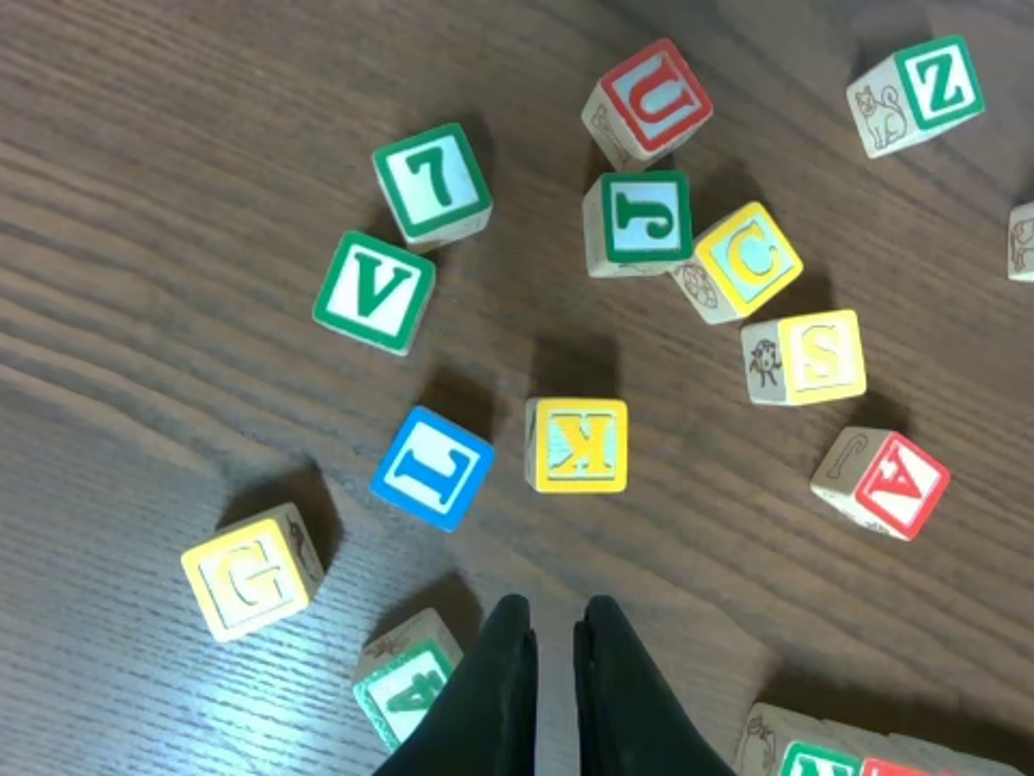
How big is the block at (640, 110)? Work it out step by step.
Actual size ≈ 4.0 cm
Opposite edges: (594, 141), (694, 76)
Size in the image = √((694 − 594)² + (141 − 76)²) = 119 px
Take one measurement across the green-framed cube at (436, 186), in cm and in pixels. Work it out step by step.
Actual size ≈ 3.0 cm
Opposite edges: (390, 205), (478, 170)
Size in the image = √((478 − 390)² + (205 − 170)²) = 95 px
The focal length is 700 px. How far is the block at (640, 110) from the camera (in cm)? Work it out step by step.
Distance = focal length × actual size ÷ size in the image = 700 × 4.0 ÷ 119 = 23.5 cm
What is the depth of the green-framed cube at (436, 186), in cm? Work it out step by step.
Distance = focal length × actual size ÷ size in the image = 700 × 3.0 ÷ 95 = 22.1 cm
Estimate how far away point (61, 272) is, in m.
0.230
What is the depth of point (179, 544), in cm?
23.6
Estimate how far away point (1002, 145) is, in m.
0.285
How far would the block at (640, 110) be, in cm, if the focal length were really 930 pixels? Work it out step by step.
Distance = focal length × actual size ÷ size in the image = 930 × 4.0 ÷ 119 = 31.3 cm
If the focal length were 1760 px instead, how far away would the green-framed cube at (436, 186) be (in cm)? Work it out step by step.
Distance = focal length × actual size ÷ size in the image = 1760 × 3.0 ÷ 95 = 55.6 cm
